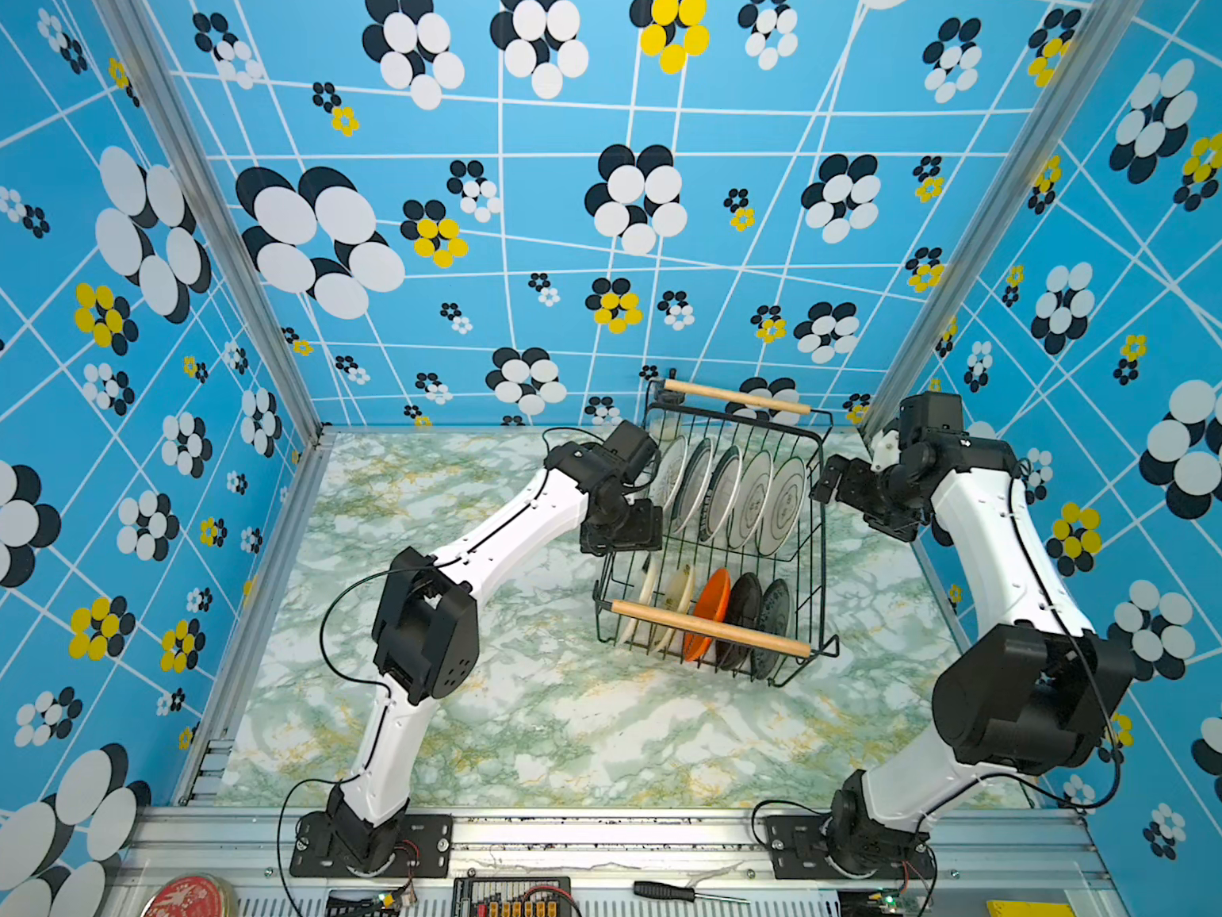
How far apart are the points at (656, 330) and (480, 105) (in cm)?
47.0
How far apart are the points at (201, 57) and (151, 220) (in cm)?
21.8
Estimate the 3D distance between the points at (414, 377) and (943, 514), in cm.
92.9
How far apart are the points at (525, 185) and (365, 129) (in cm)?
23.6
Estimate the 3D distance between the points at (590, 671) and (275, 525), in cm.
67.1
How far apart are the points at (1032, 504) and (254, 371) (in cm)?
128.2
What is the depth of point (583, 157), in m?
0.858
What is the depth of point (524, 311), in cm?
105.6
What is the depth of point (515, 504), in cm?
60.1
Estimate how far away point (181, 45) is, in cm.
74.5
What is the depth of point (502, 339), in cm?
110.7
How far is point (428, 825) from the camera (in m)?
0.765
